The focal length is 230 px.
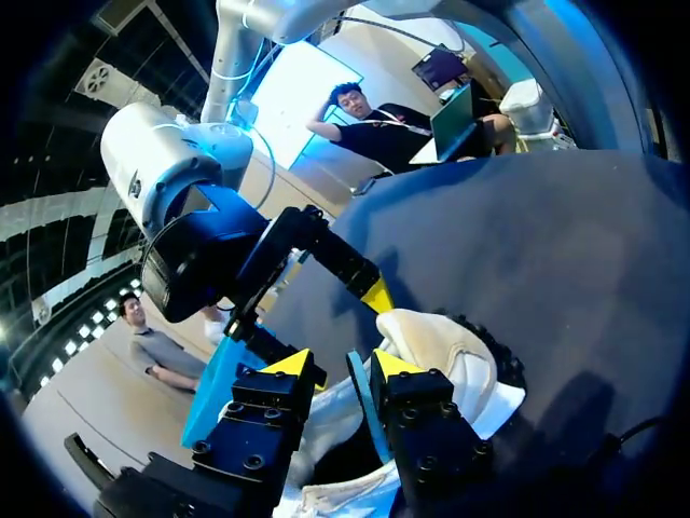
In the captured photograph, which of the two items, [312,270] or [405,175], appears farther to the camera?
[312,270]

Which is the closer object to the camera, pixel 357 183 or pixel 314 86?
pixel 314 86

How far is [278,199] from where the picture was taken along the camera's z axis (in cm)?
211.2

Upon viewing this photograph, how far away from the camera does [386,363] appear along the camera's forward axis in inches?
3.77

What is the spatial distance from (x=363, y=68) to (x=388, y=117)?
1.154 metres

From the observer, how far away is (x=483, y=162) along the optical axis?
31.7 cm

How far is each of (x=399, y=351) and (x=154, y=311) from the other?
268.8 centimetres

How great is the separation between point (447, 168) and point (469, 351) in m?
0.427

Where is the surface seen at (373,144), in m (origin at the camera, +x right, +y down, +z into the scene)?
(0.181, -0.718, 1.223)

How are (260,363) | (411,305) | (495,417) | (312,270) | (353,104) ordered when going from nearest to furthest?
(495,417) → (411,305) → (260,363) → (312,270) → (353,104)

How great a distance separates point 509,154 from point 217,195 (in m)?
0.401

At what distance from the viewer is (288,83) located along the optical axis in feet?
4.250

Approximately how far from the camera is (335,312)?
0.451 meters

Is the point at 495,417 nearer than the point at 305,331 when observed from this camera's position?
Yes

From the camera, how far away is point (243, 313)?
17.8 cm

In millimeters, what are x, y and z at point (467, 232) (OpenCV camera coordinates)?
(166, -42, 272)

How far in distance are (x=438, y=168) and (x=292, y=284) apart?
2.249ft

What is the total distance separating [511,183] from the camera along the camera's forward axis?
235mm

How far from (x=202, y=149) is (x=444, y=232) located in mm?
324

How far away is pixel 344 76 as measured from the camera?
1.214 m

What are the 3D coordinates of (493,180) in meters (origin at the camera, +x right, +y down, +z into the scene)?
(0.227, -0.126, 0.274)

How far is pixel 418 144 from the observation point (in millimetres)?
1129

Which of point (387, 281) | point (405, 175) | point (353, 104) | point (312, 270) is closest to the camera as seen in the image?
point (387, 281)
